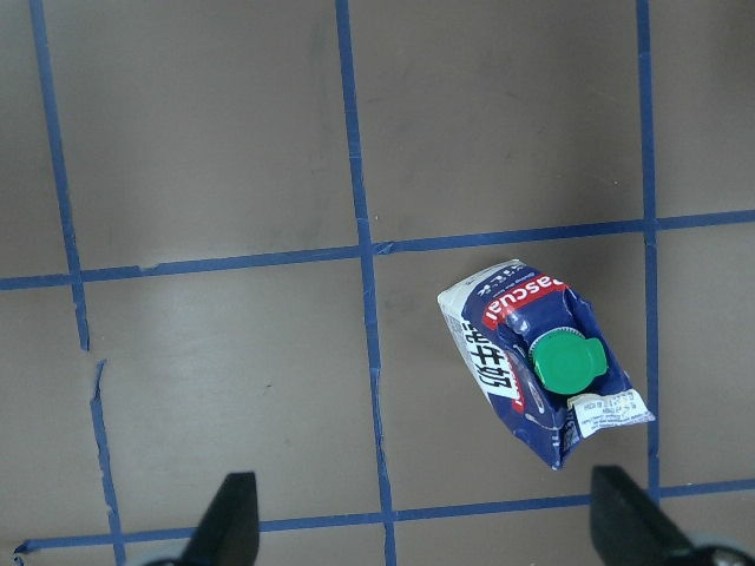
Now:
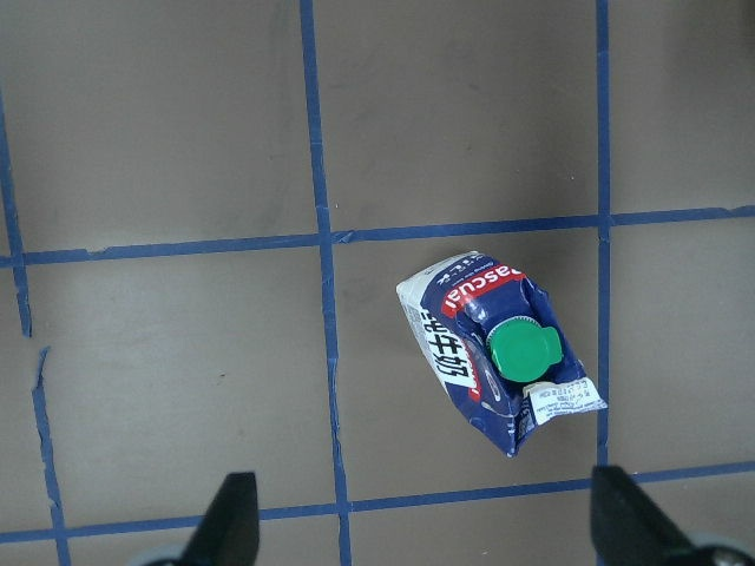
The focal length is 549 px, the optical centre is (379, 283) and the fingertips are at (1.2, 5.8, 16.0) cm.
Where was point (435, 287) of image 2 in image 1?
[476, 298]
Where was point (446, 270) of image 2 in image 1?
[487, 281]
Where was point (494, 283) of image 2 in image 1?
[536, 294]
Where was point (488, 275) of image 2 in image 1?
[530, 286]
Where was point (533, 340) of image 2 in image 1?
[577, 351]
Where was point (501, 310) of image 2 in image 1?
[543, 321]
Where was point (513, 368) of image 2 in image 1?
[557, 380]
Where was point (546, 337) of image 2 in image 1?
[590, 349]
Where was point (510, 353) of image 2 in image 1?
[553, 365]
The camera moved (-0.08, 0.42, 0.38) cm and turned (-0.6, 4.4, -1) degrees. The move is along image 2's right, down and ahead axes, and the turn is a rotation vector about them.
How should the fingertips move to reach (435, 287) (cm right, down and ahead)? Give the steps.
Match in image 1: (476, 298)
Lens distortion: small
With the camera's turn undone = (476, 298) rotated by (0.6, -4.4, 1) degrees = (433, 293)
Shift in y = 293 − 287 = 6 px, too small to triangulate
Depth ≈ 33.6 cm
Right of the camera = (x − centre x) × depth ÷ focal length = (435 − 379) × 33.6 ÷ 549 = 3.4 cm
Down from the camera = (y − centre y) × depth ÷ focal length = (287 − 283) × 33.6 ÷ 549 = 0.2 cm
From the fingertips = (right, down, depth) − fingertips = (3.4, 0.2, 33.6) − (1.2, 5.8, 16.0) = (2.2, -5.6, 17.6) cm
Would closing now pinch that exact spot? no
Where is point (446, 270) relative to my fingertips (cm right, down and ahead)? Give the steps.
Match in image 1: (487, 281)
Lens distortion: small
With the camera's turn undone = (487, 281) rotated by (0.6, -4.4, 1) degrees = (444, 277)
Shift in y = 277 − 270 = 7 px, too small to triangulate
Depth ≈ 35.0 cm
Right of the camera = (x − centre x) × depth ÷ focal length = (446 − 379) × 35.0 ÷ 549 = 4.3 cm
Down from the camera = (y − centre y) × depth ÷ focal length = (270 − 283) × 35.0 ÷ 549 = -0.8 cm
From the fingertips = (right, down, depth) − fingertips = (4.3, -0.8, 35.0) − (1.2, 5.8, 16.0) = (3.1, -6.6, 19.0) cm
Would closing now pinch that exact spot? no
